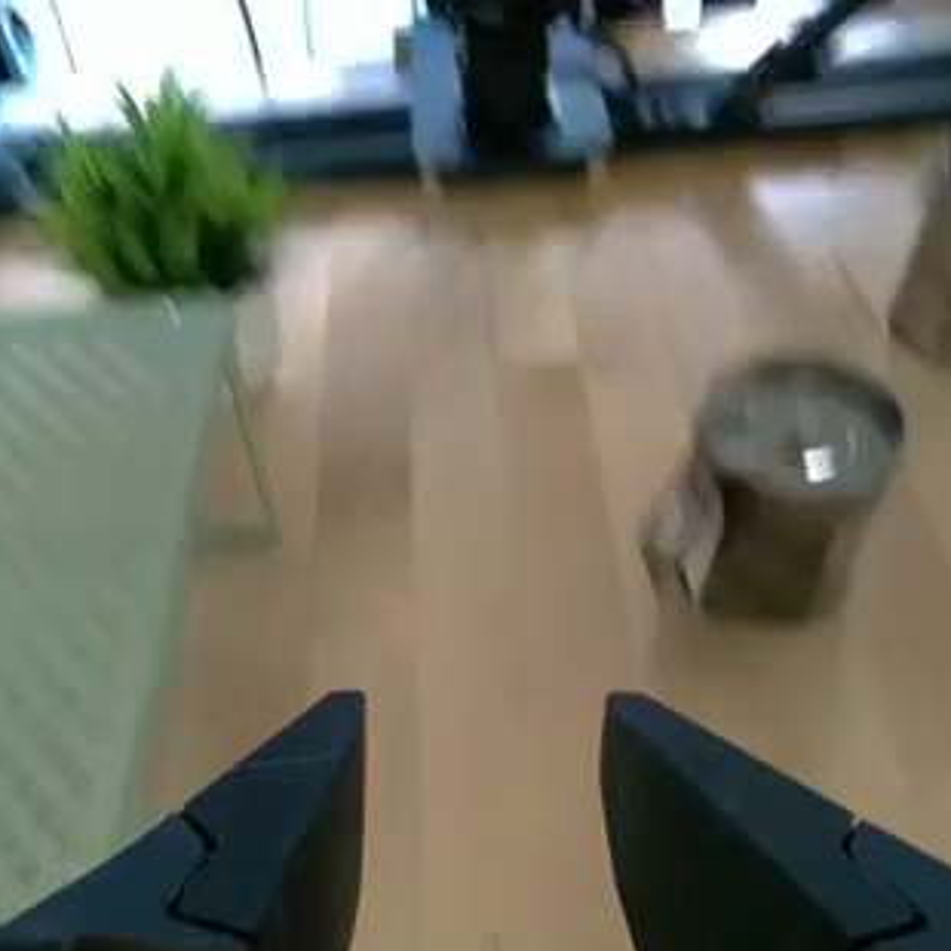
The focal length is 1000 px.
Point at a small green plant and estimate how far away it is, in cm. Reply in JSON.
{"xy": [157, 213], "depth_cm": 44.6}
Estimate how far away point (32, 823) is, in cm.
25.5
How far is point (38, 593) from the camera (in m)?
0.302
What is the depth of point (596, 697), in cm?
41.4
